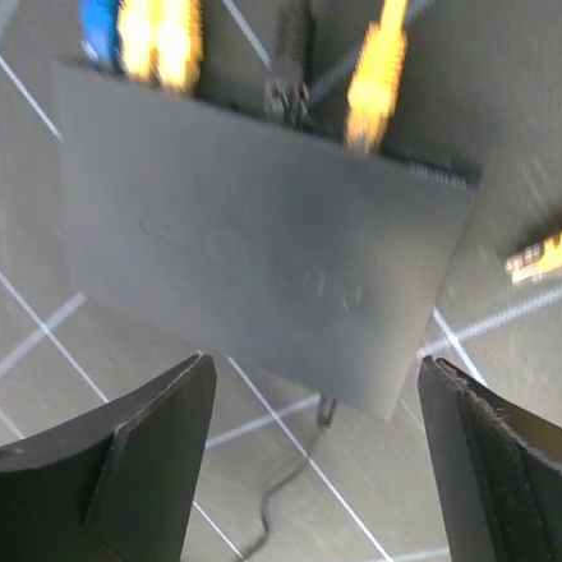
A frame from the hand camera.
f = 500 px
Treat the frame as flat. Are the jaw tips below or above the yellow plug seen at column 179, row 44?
The jaw tips appear below the yellow plug seen at column 179, row 44 in the frame.
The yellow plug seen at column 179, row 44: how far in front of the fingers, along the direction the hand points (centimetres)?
Around 9.5 cm forward.
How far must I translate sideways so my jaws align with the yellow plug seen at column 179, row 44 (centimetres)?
4.7 cm to the left, roughly.
